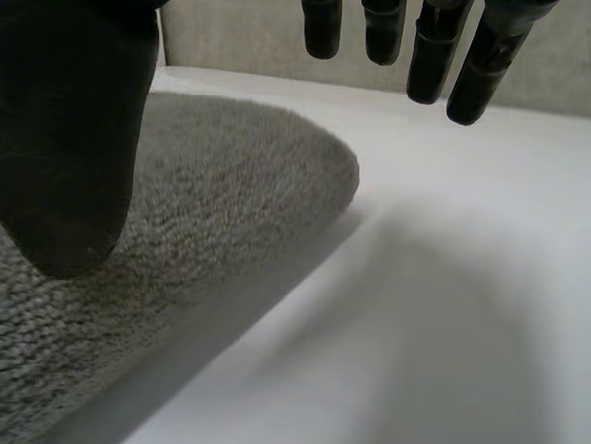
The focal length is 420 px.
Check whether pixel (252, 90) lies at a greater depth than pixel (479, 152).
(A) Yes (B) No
A
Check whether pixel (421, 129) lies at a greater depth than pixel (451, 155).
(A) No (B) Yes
B
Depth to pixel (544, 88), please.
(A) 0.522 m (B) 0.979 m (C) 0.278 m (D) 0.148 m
A
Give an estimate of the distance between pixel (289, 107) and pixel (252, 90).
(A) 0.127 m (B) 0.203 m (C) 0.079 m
A
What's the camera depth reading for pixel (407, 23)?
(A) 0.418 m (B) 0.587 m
B
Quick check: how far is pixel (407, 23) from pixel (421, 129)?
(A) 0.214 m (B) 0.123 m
A
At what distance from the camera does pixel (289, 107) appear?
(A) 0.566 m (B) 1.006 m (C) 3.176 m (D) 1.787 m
A
